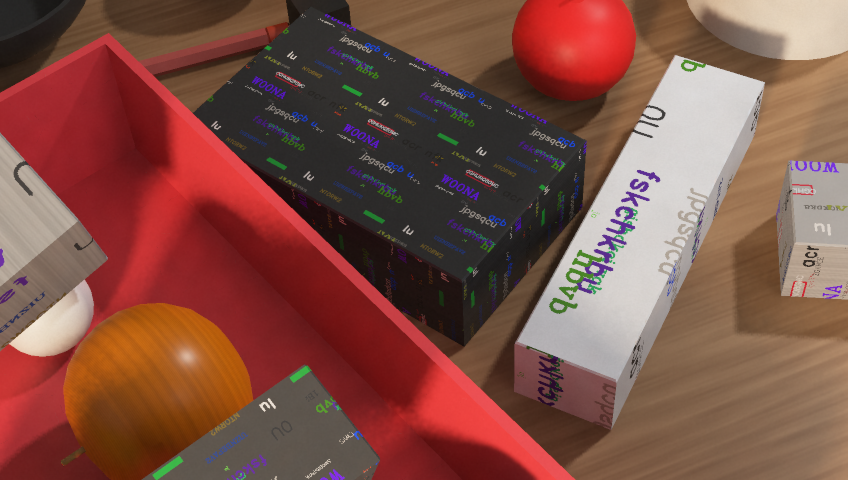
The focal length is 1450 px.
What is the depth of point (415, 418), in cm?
60.9
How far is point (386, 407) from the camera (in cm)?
62.7
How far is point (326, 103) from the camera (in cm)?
67.9
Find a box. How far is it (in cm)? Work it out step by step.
Position in the image: (637, 243)
Edge pixels: (588, 212), (692, 262)
Apparent span = sqrt((692 - 588)**2 + (262 - 212)**2) = 115 px
Physical span ~ 5.4 cm
Depth = focal length * physical span / apparent span = 1450 * 5.4 / 115 = 68.1 cm
